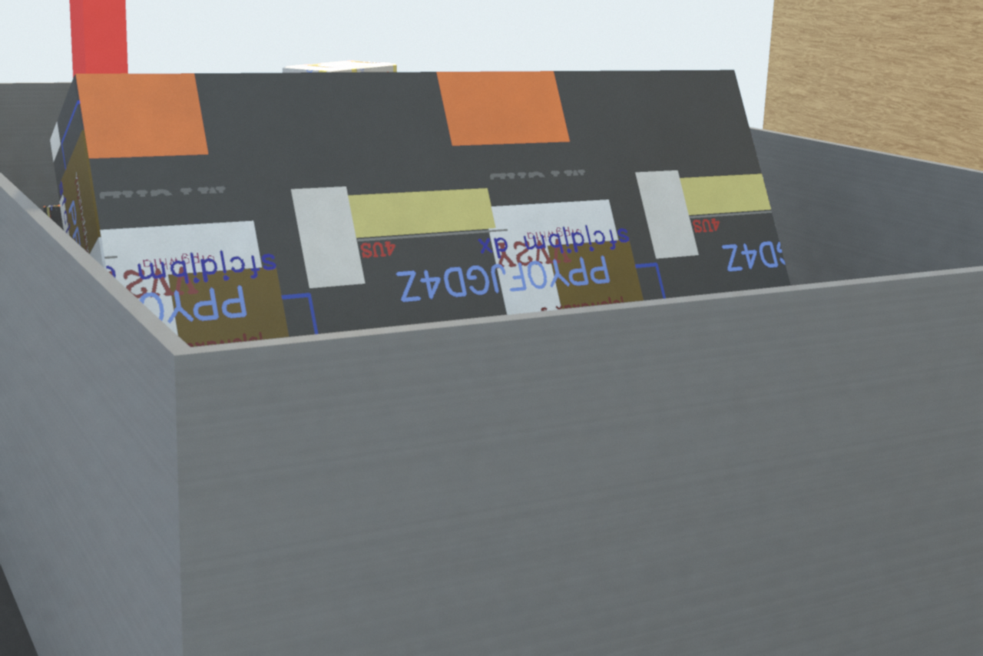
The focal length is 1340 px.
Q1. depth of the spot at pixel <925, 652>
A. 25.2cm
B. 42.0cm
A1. B. 42.0cm

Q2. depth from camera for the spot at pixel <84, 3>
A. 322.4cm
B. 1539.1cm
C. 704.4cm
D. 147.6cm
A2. A. 322.4cm

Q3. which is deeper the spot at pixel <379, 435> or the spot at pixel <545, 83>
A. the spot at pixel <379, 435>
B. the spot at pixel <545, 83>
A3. B. the spot at pixel <545, 83>

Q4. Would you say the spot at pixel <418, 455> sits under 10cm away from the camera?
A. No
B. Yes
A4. A. No

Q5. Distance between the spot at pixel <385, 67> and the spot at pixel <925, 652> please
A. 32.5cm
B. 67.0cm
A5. B. 67.0cm

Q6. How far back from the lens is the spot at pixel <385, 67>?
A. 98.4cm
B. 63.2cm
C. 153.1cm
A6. A. 98.4cm

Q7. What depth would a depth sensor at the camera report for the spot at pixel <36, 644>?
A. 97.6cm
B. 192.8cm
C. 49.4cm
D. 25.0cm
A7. C. 49.4cm

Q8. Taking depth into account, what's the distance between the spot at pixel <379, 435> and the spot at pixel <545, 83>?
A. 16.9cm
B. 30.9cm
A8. B. 30.9cm

